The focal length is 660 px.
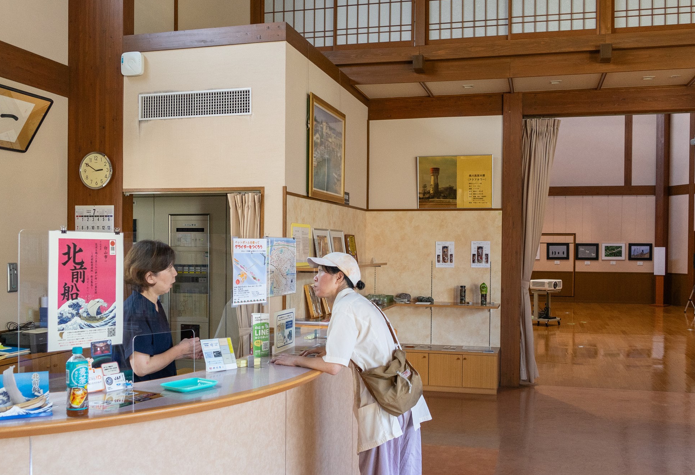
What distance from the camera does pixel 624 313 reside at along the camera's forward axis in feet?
53.5

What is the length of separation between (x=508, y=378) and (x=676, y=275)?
12.4 m

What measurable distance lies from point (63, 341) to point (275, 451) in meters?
1.13

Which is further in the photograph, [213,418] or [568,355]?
[568,355]

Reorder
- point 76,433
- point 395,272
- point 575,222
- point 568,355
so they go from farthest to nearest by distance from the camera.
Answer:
point 575,222 → point 568,355 → point 395,272 → point 76,433

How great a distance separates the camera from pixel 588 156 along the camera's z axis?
18.8 m

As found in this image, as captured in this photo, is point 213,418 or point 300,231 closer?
point 213,418

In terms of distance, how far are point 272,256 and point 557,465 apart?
9.70 ft

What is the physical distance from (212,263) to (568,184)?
674 inches

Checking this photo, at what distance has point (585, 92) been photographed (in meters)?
7.81

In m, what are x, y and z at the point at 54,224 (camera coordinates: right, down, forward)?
(-2.47, -0.11, 5.43)

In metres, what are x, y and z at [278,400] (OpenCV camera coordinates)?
(-0.33, 0.77, 3.08)

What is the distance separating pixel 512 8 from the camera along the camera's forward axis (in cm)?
691

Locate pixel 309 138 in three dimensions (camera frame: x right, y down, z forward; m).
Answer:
(-0.33, -0.85, 5.68)

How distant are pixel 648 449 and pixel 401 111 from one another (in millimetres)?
4526

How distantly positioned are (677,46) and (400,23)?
2.69 m

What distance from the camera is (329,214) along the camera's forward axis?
644 cm

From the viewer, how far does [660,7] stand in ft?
22.0

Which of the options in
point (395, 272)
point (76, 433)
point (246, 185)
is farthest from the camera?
point (395, 272)

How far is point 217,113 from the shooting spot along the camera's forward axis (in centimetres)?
531

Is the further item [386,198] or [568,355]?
[568,355]

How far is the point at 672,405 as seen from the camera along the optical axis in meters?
6.92

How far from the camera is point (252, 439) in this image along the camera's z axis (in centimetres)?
289
